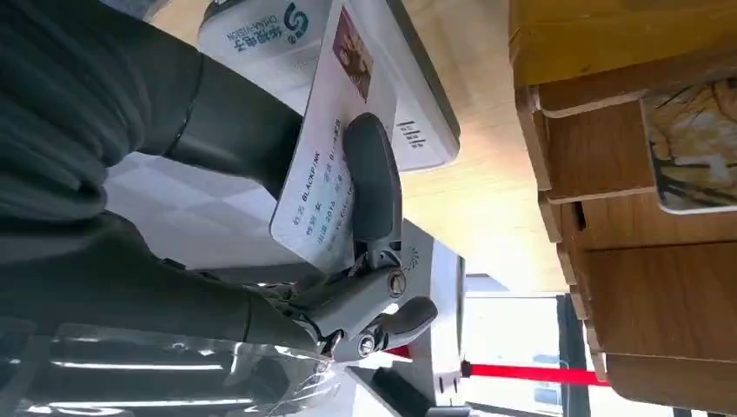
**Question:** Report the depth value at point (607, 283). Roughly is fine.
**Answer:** approx. 0.18 meters

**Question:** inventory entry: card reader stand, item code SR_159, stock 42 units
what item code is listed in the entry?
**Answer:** the item code listed is SR_159.

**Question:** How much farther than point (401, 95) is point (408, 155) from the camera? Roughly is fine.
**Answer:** approx. 0.03 meters

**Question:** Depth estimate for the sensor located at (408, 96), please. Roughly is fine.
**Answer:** approx. 0.14 meters

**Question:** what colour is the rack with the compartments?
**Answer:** brown

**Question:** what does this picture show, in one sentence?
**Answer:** a robot-style gripper holding a printed card beside a white device, with a wooden rack off to the side.

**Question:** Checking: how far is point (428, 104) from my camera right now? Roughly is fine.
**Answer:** approx. 0.15 meters

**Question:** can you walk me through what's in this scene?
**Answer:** a dark gripper is holding a white printed card close to a white electronic device on a light wooden surface. there's a brown wooden rack with compartments on the right, with another card resting on it. bright light comes in near the bottom, where a red strip runs across.

